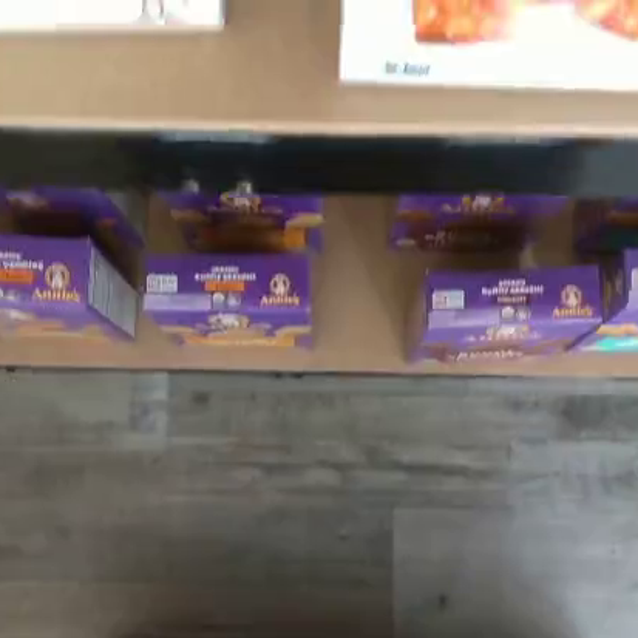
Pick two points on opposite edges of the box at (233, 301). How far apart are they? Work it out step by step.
Real span ≈ 13.5 cm
Endpoints: (144, 301), (309, 301)
Span in pixels = 309 - 144 = 165 px
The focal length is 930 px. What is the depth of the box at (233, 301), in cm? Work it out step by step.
Depth = focal length * real span / span in pixels = 930 * 13.5 / 165 = 76.1 cm
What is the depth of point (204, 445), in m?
1.005
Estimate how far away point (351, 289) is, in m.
0.938
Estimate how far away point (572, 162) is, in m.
0.327
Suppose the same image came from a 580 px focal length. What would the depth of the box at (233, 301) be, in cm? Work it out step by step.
Depth = focal length * real span / span in pixels = 580 * 13.5 / 165 = 47.5 cm
